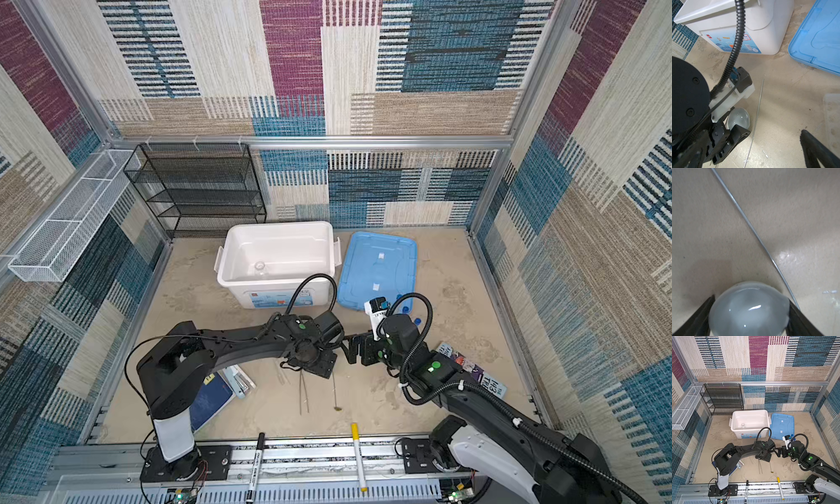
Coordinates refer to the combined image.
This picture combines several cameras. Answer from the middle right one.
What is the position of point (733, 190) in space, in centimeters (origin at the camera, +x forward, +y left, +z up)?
(6.7, 1.7, 4.3)

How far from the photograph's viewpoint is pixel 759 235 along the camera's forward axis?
0.263 feet

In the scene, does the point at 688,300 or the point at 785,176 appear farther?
the point at 688,300

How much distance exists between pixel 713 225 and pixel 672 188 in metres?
0.036

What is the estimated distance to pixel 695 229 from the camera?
7.2 centimetres

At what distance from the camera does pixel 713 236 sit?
0.248 feet

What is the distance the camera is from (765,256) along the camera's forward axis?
0.087 metres

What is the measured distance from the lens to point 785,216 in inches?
3.07

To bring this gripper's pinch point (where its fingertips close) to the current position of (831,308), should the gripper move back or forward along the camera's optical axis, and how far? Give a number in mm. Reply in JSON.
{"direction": "forward", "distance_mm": 22}

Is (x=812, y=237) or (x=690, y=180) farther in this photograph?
(x=812, y=237)

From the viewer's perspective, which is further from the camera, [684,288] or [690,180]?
[684,288]

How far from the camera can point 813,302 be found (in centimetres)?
11.1

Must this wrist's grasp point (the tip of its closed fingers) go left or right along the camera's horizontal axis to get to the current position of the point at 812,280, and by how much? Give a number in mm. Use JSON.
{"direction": "right", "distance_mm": 65}

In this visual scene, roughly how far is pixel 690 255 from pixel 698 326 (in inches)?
2.02

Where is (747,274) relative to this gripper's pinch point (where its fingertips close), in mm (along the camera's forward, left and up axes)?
(-5, 0, 28)

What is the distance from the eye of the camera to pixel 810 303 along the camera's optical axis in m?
0.112

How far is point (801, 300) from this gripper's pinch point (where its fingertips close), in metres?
0.059

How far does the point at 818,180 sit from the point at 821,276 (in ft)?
0.263

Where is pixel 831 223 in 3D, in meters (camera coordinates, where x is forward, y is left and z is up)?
(0.085, -0.064, 0.023)

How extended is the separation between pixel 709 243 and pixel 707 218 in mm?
19

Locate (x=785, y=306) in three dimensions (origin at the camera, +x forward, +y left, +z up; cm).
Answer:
(8.0, -2.3, -4.1)

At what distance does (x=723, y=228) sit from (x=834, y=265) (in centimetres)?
11.0

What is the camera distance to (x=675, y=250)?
0.075 meters

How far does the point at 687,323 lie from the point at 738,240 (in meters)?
0.065

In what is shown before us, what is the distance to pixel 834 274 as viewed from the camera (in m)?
0.102
